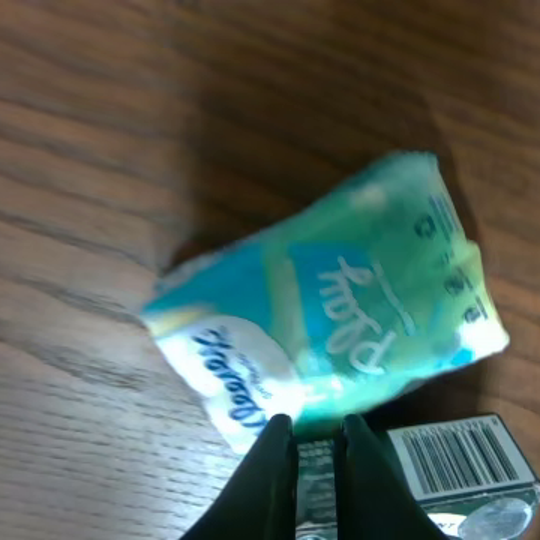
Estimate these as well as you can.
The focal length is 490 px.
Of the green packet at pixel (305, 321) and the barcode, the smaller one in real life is the barcode.
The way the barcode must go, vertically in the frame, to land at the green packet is up.
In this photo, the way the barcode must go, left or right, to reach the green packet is left.
